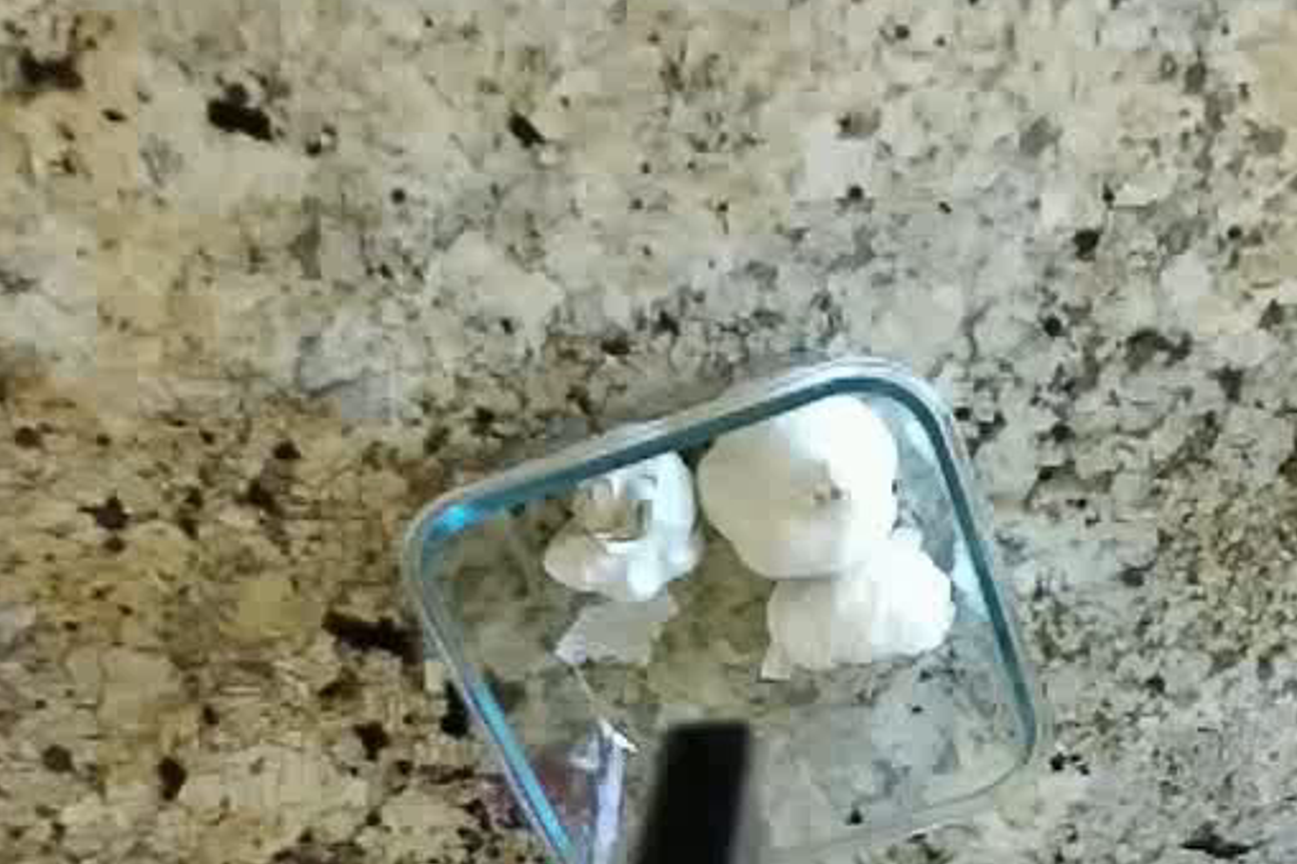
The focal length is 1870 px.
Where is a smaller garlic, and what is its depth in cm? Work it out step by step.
Location: (623, 549)
Edge pixels: (543, 565), (694, 511)
Size in the image = sqrt((694 - 543)^2 + (565 - 511)^2) = 160 px
Real size: about 5.1 cm
Depth = focal length * real size / size in the image = 1870 * 5.1 / 160 = 59.6 cm
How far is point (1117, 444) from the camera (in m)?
0.609
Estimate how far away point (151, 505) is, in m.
0.576
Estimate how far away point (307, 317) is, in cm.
55.0
